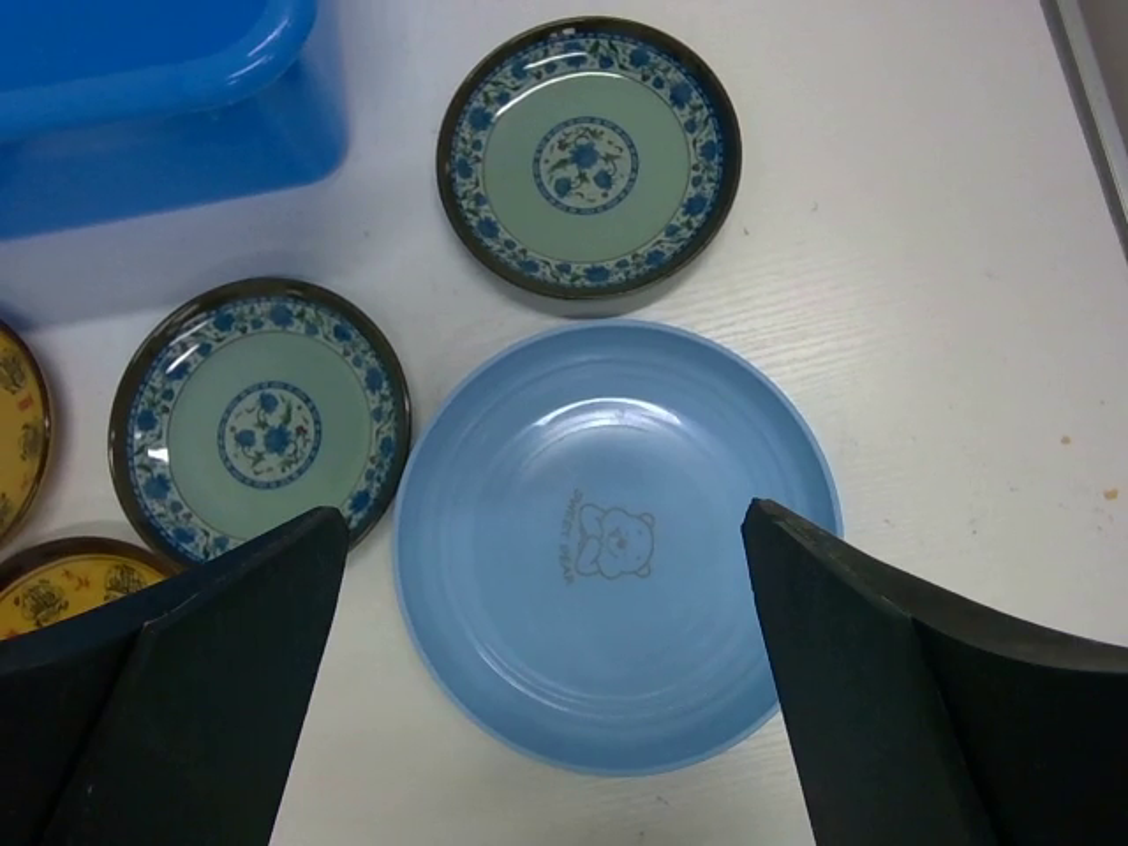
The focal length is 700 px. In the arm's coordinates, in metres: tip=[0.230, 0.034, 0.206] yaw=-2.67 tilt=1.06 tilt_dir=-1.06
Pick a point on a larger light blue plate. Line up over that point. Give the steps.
Larger light blue plate: at (582, 483)
Where the gripper would land: (586, 541)
Gap right in the picture ≈ -0.002 m
Gap up in the picture ≈ 0.028 m
Picture right, in the arm's axes = (cos(yaw), sin(yaw)) = (cos(-2.67), sin(-2.67)) = (-0.891, -0.454)
Picture up, in the arm's axes = (-sin(yaw), cos(yaw)) = (0.454, -0.891)
Move = gap right · picture right + gap up · picture up = -0.002 · (-0.891, -0.454) + 0.028 · (0.454, -0.891) = (0.014, -0.024) m
Goal = tip + move = (0.230, 0.034) + (0.014, -0.024) = (0.244, 0.010) m
Distance to move = √(0.014² + (-0.024)²) = 0.028 m
Lined up already (within 0.02 m)? 0.028 ≥ 0.02, so no
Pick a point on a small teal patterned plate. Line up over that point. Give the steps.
Small teal patterned plate: at (259, 413)
Where the gripper would land: (586, 541)
Gap right in the picture ≈ -0.167 m
Gap up in the picture ≈ 0.066 m
Picture right, in the arm's axes = (cos(yaw), sin(yaw)) = (cos(-2.67), sin(-2.67)) = (-0.891, -0.454)
Picture up, in the arm's axes = (-sin(yaw), cos(yaw)) = (0.454, -0.891)
Move = gap right · picture right + gap up · picture up = -0.167 · (-0.891, -0.454) + 0.066 · (0.454, -0.891) = (0.179, 0.017) m
Goal = tip + move = (0.230, 0.034) + (0.179, 0.017) = (0.409, 0.051) m
Distance to move = √(0.179² + 0.017²) = 0.180 m
Lined up already (within 0.02 m)? 0.180 ≥ 0.02, so no
